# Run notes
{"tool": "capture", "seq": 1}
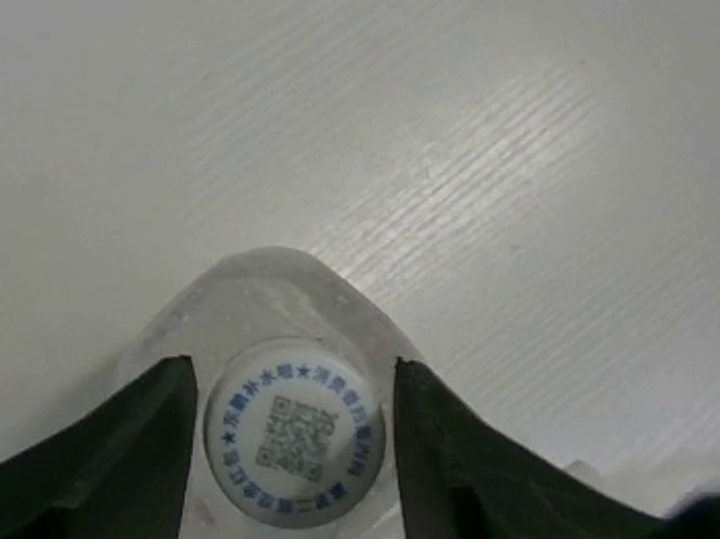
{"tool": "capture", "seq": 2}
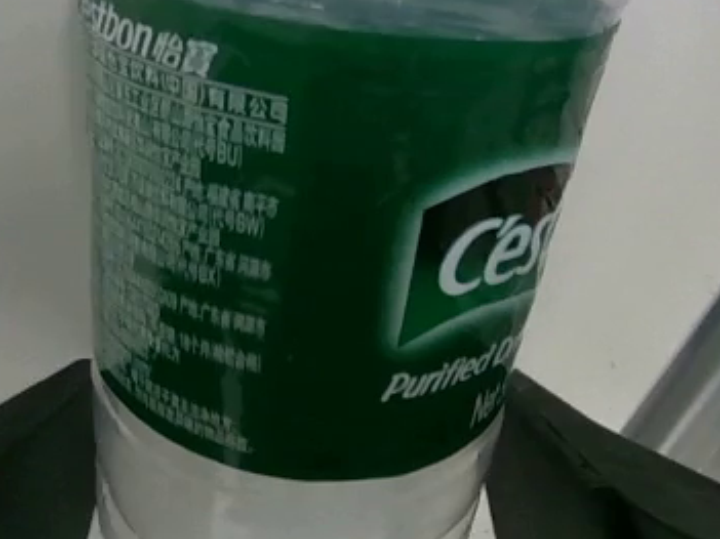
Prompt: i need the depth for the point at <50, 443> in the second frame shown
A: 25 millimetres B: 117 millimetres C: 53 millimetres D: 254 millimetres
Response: B

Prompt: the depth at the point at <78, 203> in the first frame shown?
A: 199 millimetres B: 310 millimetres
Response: B

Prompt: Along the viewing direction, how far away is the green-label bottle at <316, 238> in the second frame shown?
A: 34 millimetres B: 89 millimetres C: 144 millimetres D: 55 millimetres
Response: B

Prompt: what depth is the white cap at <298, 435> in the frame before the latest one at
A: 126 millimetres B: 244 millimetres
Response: A

